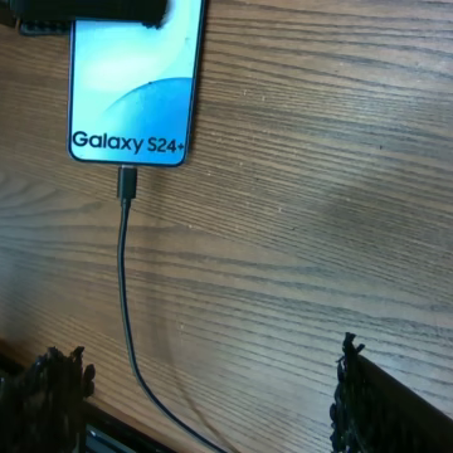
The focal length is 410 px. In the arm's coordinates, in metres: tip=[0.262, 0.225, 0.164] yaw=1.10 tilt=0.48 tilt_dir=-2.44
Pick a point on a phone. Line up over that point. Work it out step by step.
Phone: at (134, 61)
Spot straight below the gripper: (339, 218)
Error right in the picture ≈ -0.134 m
Error up in the picture ≈ 0.095 m
Picture right, in the arm's axes = (cos(yaw), sin(yaw)) = (cos(1.10), sin(1.10)) = (0.454, 0.891)
Picture up, in the arm's axes = (-sin(yaw), cos(yaw)) = (-0.891, 0.454)
Move = error right × picture right + error up × picture up = -0.134 × (0.454, 0.891) + 0.095 × (-0.891, 0.454) = (-0.145, -0.076) m
Target = tip + move = (0.262, 0.225) + (-0.145, -0.076) = (0.117, 0.149) m
Distance to move = √((-0.145)² + (-0.076)²) = 0.164 m
Lined up before moving (within 0.02 m)? 0.164 ≥ 0.02, so no
